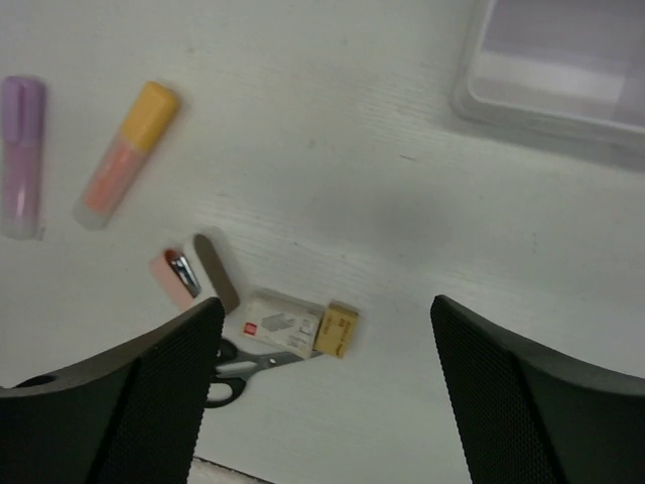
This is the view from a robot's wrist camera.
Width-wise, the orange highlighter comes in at 2.4 centimeters.
